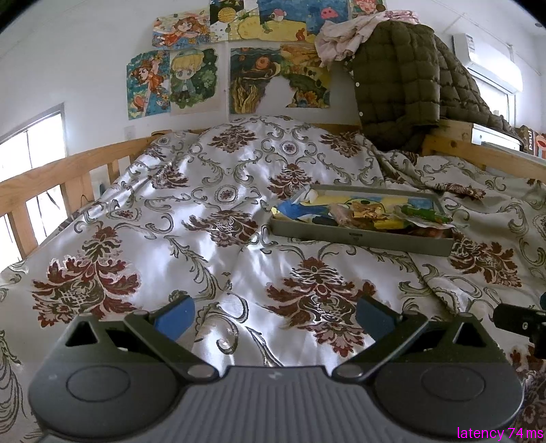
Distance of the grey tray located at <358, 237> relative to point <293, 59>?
Approx. 1.130 m.
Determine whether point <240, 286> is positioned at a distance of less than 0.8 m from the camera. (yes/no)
Yes.
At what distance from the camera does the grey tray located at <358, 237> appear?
Approx. 0.430 m.
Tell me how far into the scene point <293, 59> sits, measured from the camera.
Approx. 1.078 m.
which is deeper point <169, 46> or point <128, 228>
Point <169, 46>.
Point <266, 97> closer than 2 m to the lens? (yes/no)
Yes.
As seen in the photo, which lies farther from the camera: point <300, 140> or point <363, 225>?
Point <300, 140>.
